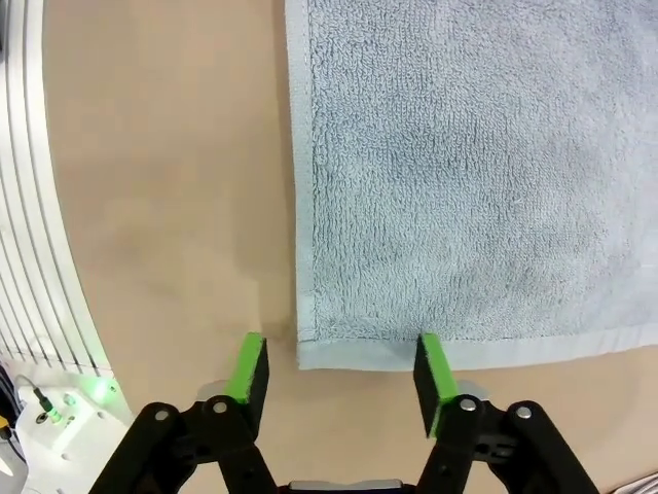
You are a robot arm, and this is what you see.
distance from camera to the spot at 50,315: 13.3 inches
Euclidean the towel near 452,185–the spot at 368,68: 2.0 inches
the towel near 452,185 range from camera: 5.0 inches
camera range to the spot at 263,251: 5.6 inches
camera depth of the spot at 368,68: 4.5 inches
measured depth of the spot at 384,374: 6.4 inches
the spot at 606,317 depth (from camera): 5.8 inches
